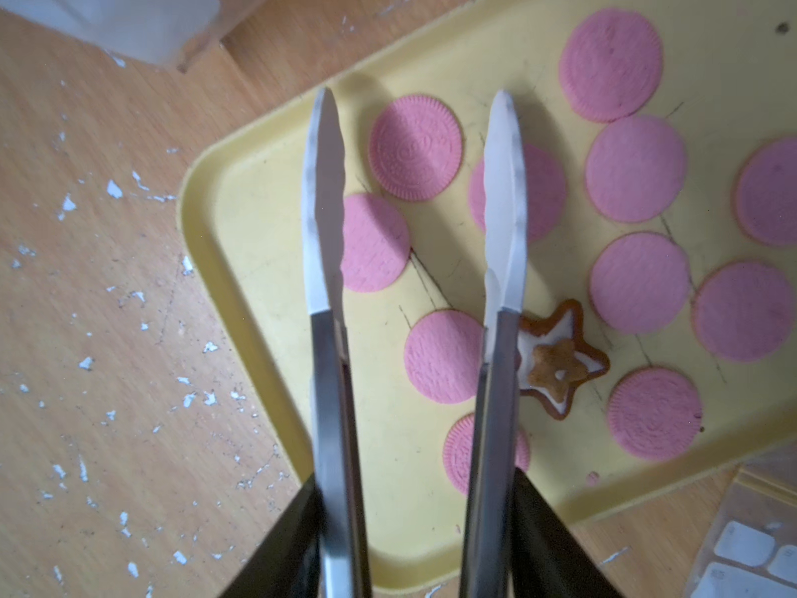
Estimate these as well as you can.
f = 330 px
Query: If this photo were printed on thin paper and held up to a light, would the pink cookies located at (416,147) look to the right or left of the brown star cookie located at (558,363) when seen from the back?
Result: right
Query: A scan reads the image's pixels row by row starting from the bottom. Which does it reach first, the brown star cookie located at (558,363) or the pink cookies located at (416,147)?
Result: the brown star cookie
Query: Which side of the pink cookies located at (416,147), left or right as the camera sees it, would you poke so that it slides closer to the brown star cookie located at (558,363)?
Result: left
